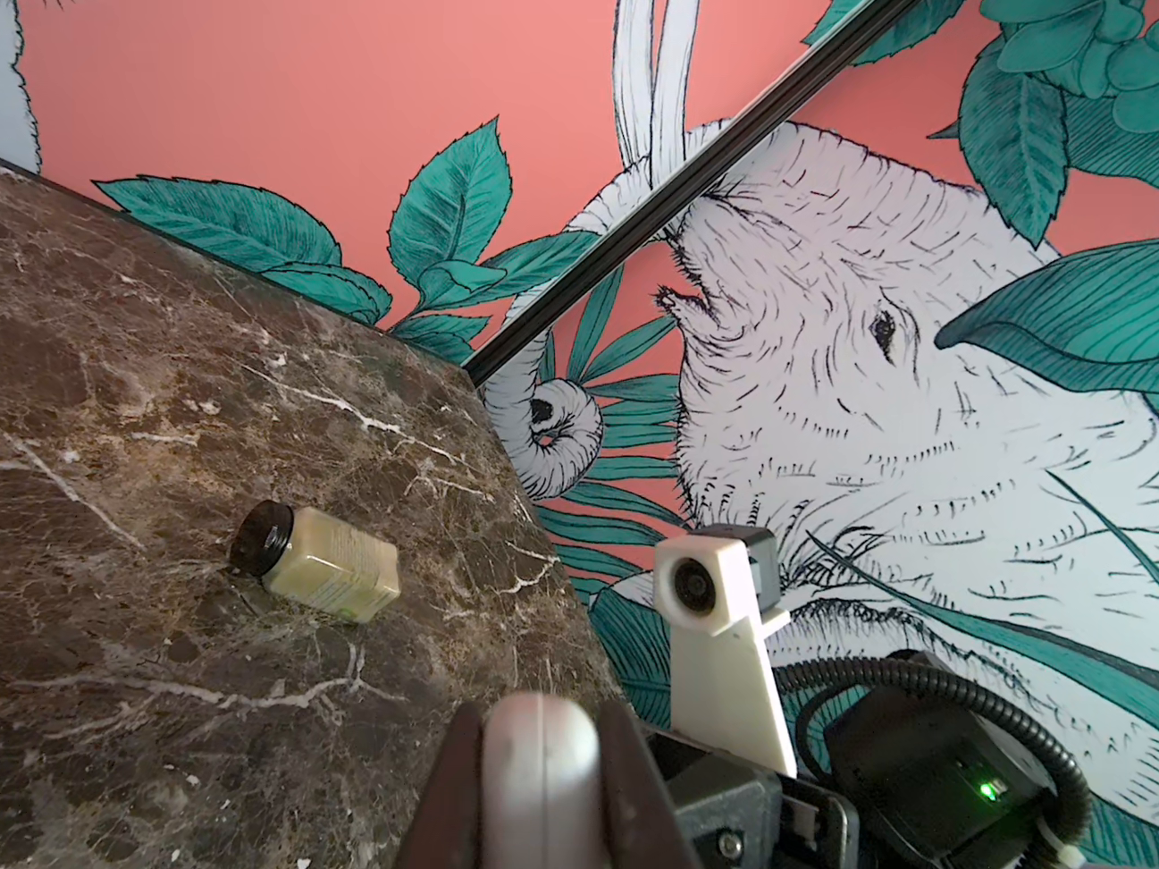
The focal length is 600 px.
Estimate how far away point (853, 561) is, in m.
0.675
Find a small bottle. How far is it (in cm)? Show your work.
Pixel: (311, 558)
Edge pixels: (240, 526), (397, 596)
Size in the image = √((397 - 240)² + (596 - 526)²) = 172 px
True size ≈ 11.0 cm
Distance from the camera = focal length · true size / size in the image = 600 · 11.0 / 172 = 38.4 cm
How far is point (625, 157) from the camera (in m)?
0.788
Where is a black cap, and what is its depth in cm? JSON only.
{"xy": [264, 535], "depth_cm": 36.3}
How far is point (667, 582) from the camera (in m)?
0.239
